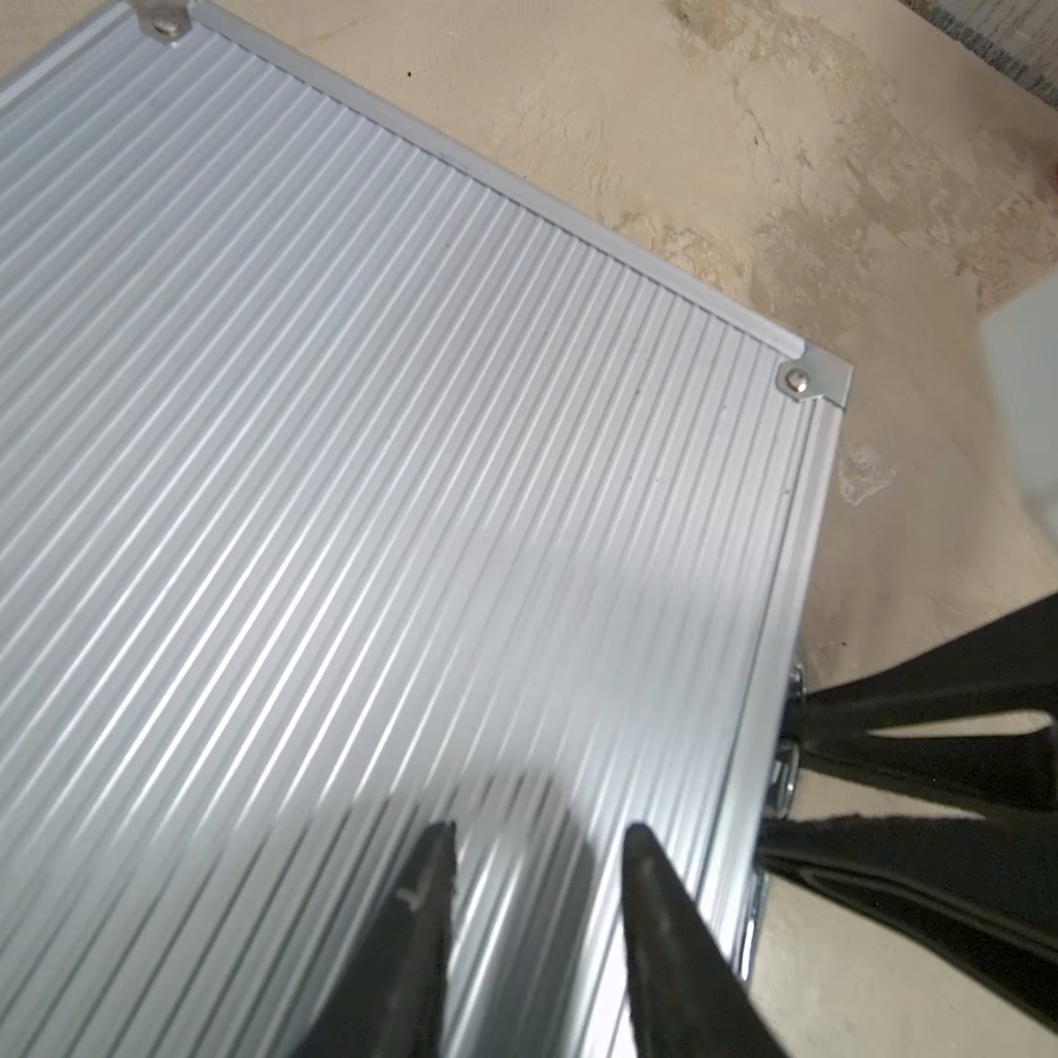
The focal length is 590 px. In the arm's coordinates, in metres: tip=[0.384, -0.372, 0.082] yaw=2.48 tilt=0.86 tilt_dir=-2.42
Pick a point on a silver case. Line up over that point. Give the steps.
Silver case: pixel (272, 459)
Spot straight below the gripper: (536, 844)
Gap right in the picture: about -0.051 m
Gap up in the picture: about 0.063 m
Picture right, in the arm's axes = (cos(yaw), sin(yaw)) = (cos(2.48), sin(2.48)) = (-0.789, 0.614)
Picture up, in the arm's axes = (-sin(yaw), cos(yaw)) = (-0.614, -0.789)
Move = gap right * picture right + gap up * picture up = -0.051 * (-0.789, 0.614) + 0.063 * (-0.614, -0.789) = (0.002, -0.081) m
New position = tip + move = (0.384, -0.372) + (0.002, -0.081) = (0.386, -0.453) m
Length of the move = sqrt(0.002^2 + (-0.081)^2) = 0.081 m
Lined up to begin with (within 0.02 m)? 0.081 >= 0.02, so no
